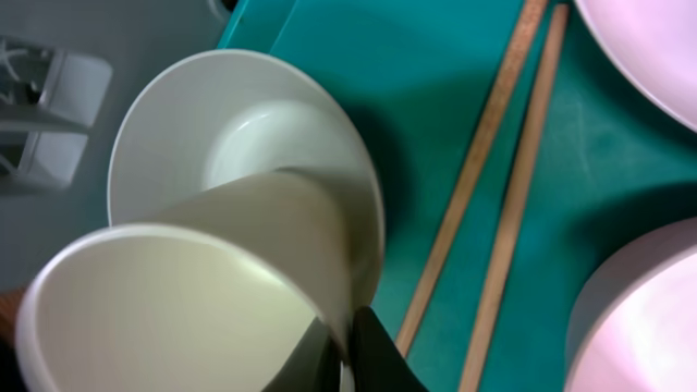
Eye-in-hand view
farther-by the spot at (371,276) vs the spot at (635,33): 4.2cm
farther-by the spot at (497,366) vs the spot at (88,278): 5.4cm
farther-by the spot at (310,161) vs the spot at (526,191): 2.5cm
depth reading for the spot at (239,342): 12.8cm
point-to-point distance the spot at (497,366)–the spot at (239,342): 10.7cm
